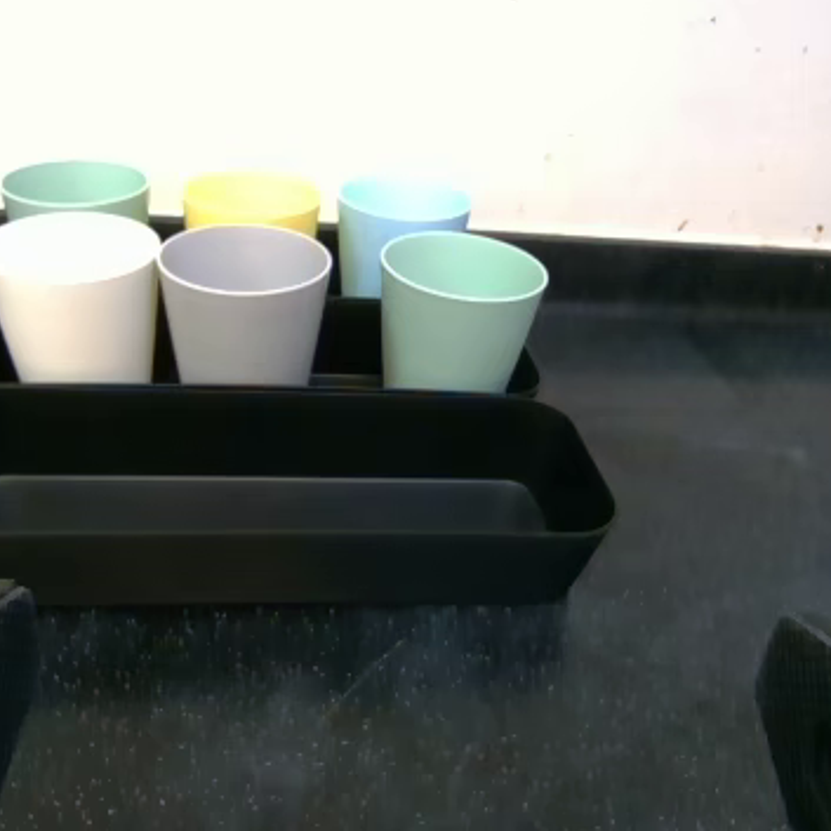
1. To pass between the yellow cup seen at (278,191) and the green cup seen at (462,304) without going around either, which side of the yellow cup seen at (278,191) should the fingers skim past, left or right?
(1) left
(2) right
(2)
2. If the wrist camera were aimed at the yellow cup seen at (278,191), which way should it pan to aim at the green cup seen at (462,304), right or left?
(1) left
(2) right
(2)
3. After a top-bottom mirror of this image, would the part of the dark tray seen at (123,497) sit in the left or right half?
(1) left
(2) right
(1)
